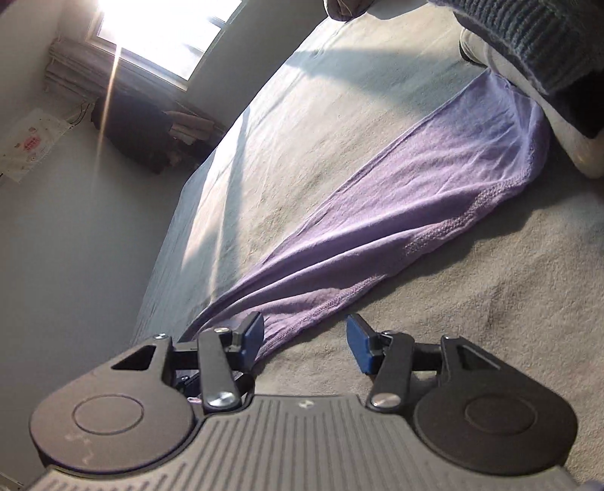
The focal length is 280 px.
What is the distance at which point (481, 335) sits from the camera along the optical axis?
133 mm

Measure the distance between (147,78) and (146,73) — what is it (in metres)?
0.054

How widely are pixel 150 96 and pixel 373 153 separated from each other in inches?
102.97

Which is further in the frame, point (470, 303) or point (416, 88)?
point (416, 88)

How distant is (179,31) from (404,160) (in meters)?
2.658

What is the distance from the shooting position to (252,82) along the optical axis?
2062mm

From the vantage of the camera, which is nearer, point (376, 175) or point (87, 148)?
point (376, 175)

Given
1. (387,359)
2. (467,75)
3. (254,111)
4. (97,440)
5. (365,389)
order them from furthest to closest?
(254,111) > (467,75) > (365,389) > (387,359) > (97,440)

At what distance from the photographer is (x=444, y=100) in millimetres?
228

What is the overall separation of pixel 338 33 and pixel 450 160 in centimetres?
80.4

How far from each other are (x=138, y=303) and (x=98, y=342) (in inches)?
17.11

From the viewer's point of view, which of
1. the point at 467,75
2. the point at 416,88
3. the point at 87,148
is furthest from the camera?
the point at 87,148

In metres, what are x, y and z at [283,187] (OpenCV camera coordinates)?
(-0.034, -0.105, 0.455)

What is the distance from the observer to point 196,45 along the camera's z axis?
73.48 inches

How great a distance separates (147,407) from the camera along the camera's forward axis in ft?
0.160

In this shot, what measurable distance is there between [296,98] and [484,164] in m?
0.627

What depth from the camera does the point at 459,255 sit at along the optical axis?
16.8 cm

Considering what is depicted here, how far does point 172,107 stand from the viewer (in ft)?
6.979

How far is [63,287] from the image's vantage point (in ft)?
4.464

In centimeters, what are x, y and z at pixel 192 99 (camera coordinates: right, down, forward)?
(-103.0, -139.2, 217.2)

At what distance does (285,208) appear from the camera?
412mm

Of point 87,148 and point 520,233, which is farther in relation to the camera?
point 87,148

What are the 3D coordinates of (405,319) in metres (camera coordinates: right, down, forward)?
(0.071, 0.048, 0.183)
